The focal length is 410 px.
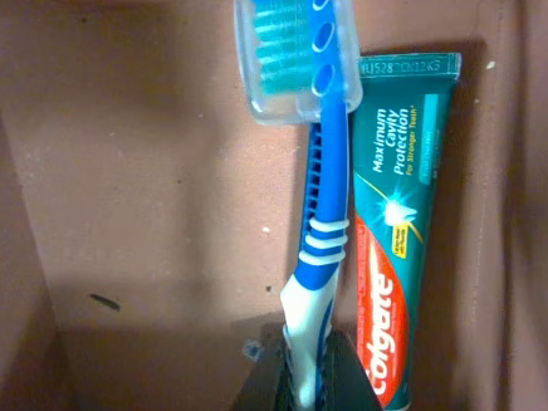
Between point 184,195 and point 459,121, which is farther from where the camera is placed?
point 184,195

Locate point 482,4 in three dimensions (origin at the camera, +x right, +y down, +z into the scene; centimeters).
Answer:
(6.5, -6.3, 12.4)

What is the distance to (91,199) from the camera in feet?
0.592

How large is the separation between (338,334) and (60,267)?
15.7 cm

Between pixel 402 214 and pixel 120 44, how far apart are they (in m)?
0.122

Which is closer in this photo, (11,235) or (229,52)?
(229,52)

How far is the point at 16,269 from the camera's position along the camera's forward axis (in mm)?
183

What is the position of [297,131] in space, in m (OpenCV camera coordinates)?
(0.009, -0.027, 0.150)

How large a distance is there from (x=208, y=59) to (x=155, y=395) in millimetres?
164

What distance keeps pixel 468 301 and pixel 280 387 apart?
110 millimetres

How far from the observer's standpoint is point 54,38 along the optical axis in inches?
6.37

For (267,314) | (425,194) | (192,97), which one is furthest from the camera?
(267,314)

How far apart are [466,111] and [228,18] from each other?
88mm

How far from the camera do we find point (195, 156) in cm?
16.3

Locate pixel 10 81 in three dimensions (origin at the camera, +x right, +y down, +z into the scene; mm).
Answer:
(-106, -50, 169)

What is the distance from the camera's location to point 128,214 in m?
0.178

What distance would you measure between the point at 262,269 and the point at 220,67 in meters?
0.081

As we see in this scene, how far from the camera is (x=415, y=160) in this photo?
5.17 inches

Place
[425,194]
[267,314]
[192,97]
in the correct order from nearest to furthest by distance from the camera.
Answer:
[425,194] → [192,97] → [267,314]

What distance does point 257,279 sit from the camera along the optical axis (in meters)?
0.173

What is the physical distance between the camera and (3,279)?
177 millimetres

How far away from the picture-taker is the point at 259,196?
0.162 meters

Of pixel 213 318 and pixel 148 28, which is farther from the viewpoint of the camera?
pixel 213 318
